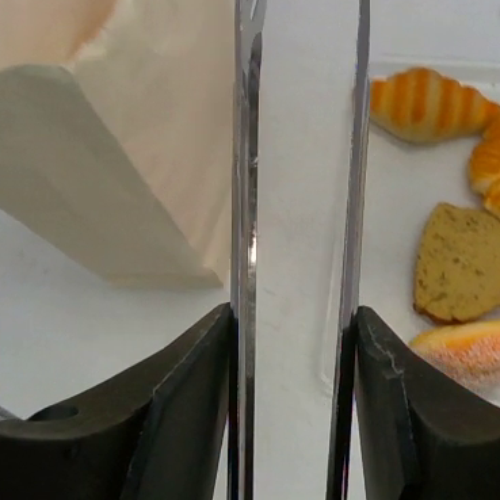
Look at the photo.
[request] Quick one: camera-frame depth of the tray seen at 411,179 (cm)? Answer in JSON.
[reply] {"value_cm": 55.8}
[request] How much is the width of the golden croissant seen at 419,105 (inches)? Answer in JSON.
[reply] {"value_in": 2.8}
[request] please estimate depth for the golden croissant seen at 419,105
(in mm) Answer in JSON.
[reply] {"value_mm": 528}
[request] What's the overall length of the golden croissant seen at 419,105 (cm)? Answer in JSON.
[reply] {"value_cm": 12.3}
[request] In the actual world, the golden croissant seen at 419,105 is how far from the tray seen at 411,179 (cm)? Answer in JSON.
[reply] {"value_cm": 7.6}
